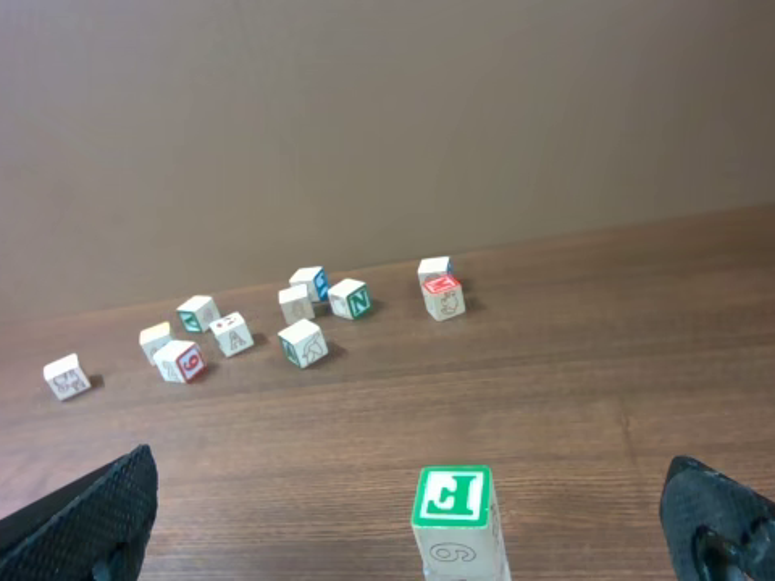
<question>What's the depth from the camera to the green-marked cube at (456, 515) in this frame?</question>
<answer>19.8 centimeters</answer>
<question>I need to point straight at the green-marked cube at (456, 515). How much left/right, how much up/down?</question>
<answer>right by 1.7 centimeters, then down by 8.9 centimeters</answer>
